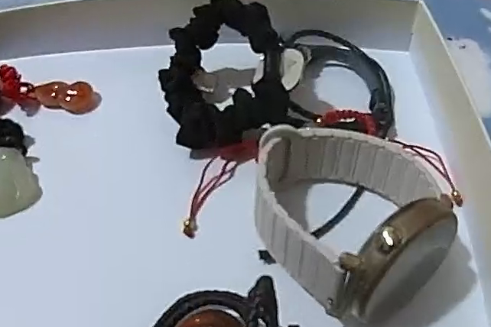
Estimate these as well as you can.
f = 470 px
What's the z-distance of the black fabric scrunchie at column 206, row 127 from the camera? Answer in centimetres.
Approx. 18.9 centimetres
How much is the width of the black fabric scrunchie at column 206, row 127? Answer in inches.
Approx. 2.2 inches
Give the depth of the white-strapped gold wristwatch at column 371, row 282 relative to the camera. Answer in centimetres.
Approx. 12.6 centimetres
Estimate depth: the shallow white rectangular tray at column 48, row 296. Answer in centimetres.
Approx. 15.7 centimetres
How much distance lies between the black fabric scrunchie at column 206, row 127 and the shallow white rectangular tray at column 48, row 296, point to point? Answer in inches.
Approx. 3.6 inches
